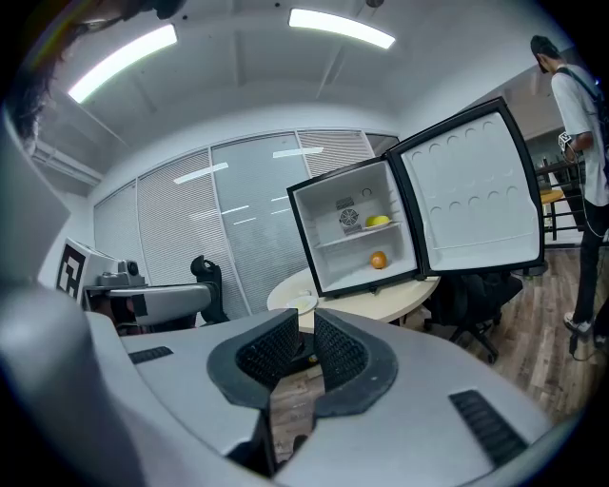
Does the spot at pixel (356, 179) fall at a range of less than 300 millimeters from the camera? Answer: no
Depth difference? the spot at pixel (251, 140) vs. the spot at pixel (184, 315). Answer: 1433 millimeters
For the spot at pixel (186, 243) and the spot at pixel (343, 233), how much farther from the camera is the first? Answer: 586 millimeters
What distance is the spot at pixel (337, 289) from the camera at? Answer: 530 millimeters
What's the distance from my viewpoint to the spot at pixel (431, 268)? Answer: 378 millimeters
what's the real distance the spot at pixel (356, 179) to the spot at pixel (337, 289) Answer: 459 millimeters
In the actual world, the spot at pixel (251, 140) is how far from the spot at pixel (431, 268)? Answer: 2089 millimeters
